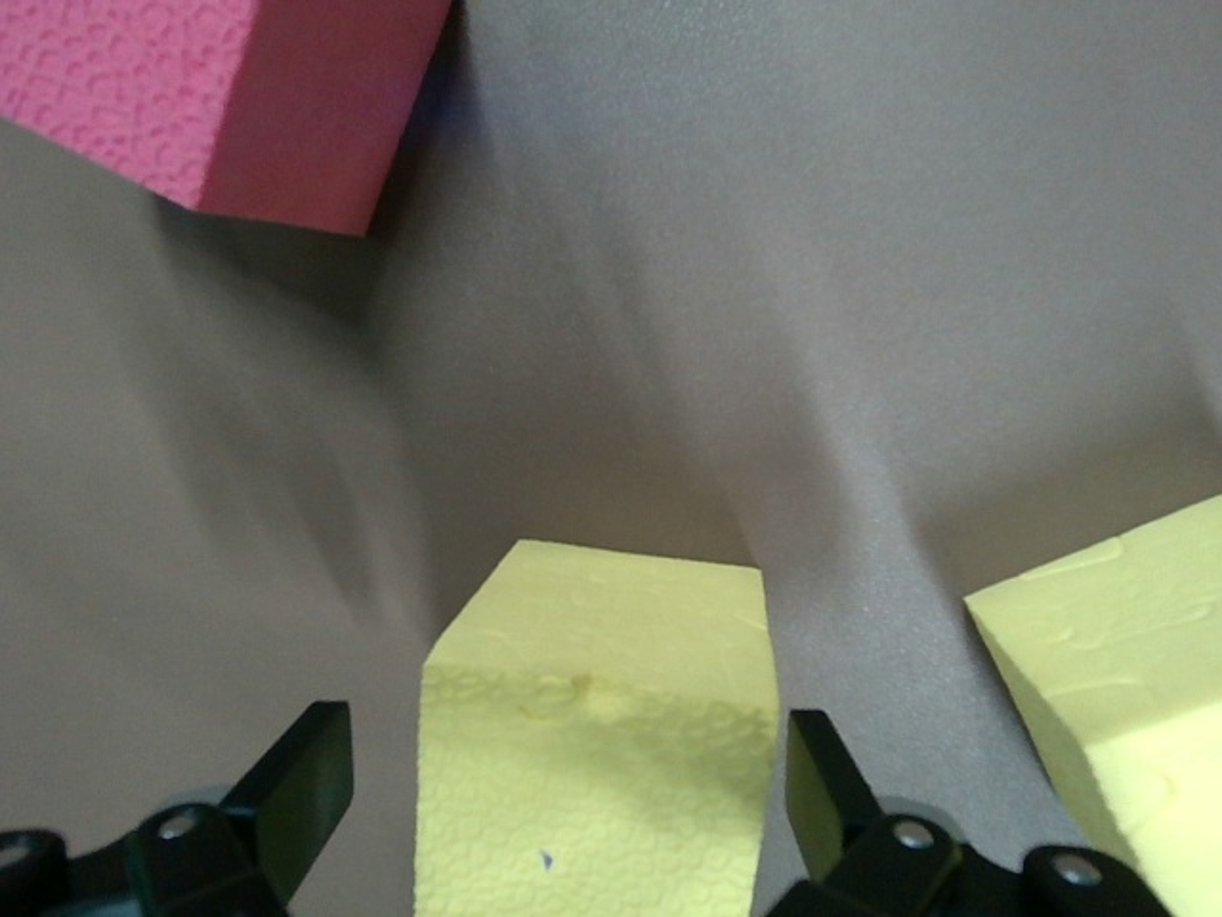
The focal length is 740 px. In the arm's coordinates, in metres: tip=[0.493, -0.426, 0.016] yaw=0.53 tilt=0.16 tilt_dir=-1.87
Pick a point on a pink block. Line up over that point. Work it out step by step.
Pink block: pixel (260, 109)
Where the gripper would land: (570, 746)
Error right in the picture ≈ -0.042 m
Error up in the picture ≈ 0.126 m
Picture right, in the arm's axes = (cos(yaw), sin(yaw)) = (cos(0.53), sin(0.53)) = (0.863, 0.506)
Picture up, in the arm's axes = (-sin(yaw), cos(yaw)) = (-0.506, 0.863)
Move = error right × picture right + error up × picture up = -0.042 × (0.863, 0.506) + 0.126 × (-0.506, 0.863) = (-0.100, 0.087) m
Target = tip + move = (0.493, -0.426) + (-0.100, 0.087) = (0.393, -0.339) m
Length of the move = √((-0.100)² + 0.087²) = 0.133 m
Lined up already (within 0.02 m)? 0.133 ≥ 0.02, so no
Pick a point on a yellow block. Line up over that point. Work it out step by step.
Yellow block: pixel (600, 696)
Where the gripper would land: (570, 746)
Error right in the picture ≈ 0.013 m
Error up in the picture ≈ 0.034 m
Picture right, in the arm's axes = (cos(yaw), sin(yaw)) = (cos(0.53), sin(0.53)) = (0.863, 0.506)
Picture up, in the arm's axes = (-sin(yaw), cos(yaw)) = (-0.506, 0.863)
Move = error right × picture right + error up × picture up = 0.013 × (0.863, 0.506) + 0.034 × (-0.506, 0.863) = (-0.006, 0.036) m
Target = tip + move = (0.493, -0.426) + (-0.006, 0.036) = (0.487, -0.390) m
Length of the move = √((-0.006)² + 0.036²) = 0.036 m
Lined up already (within 0.02 m)? 0.036 ≥ 0.02, so no
